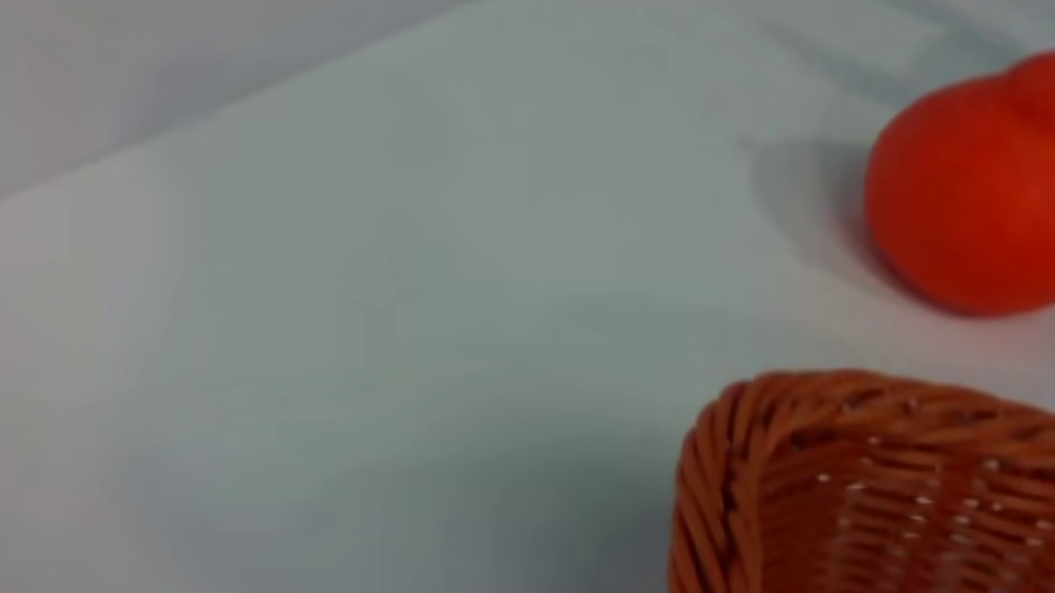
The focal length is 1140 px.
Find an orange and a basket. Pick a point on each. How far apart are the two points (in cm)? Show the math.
Orange: pixel (971, 191), depth: about 36.1 cm
Basket: pixel (868, 584), depth: about 29.6 cm
Difference across the image: about 12.4 cm
Depth difference = 36.1 - 29.6 = 6.5 cm
Straight-line distance = sqrt(difference across the image^2 + depth difference^2) = sqrt(12.4^2 + 6.5^2) = 14.0 cm
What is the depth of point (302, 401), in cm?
34.0
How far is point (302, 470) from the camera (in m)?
0.325
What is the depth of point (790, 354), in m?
0.380
